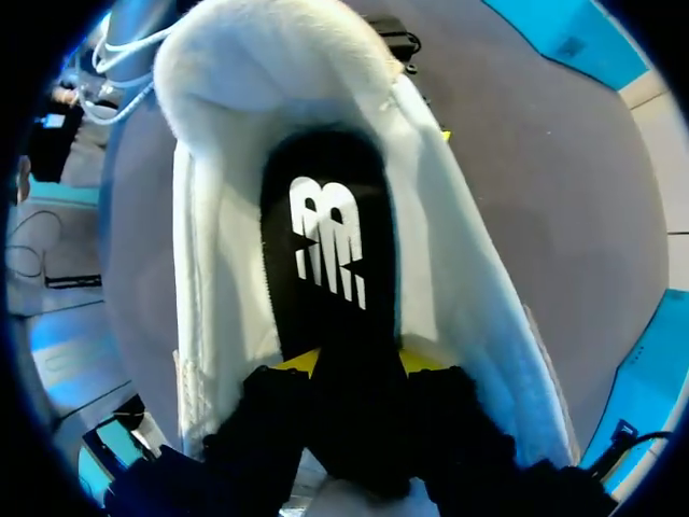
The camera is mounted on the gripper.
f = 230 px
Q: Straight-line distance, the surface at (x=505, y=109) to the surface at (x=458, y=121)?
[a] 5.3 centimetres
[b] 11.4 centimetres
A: [a]
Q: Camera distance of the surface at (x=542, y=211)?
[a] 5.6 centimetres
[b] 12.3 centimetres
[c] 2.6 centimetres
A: [b]
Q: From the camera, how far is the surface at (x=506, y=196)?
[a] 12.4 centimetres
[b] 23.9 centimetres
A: [a]
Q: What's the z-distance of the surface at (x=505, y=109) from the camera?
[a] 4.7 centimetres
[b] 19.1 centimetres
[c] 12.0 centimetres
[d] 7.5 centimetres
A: [c]
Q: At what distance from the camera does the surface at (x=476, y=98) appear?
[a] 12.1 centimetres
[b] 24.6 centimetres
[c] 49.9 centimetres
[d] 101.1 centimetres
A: [a]
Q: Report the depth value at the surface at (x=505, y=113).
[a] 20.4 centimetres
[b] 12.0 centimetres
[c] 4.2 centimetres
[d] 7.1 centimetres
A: [b]
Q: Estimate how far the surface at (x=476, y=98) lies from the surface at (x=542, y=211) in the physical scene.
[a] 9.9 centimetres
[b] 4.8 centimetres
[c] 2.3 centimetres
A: [a]
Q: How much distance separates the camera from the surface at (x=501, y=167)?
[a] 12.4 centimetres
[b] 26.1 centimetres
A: [a]
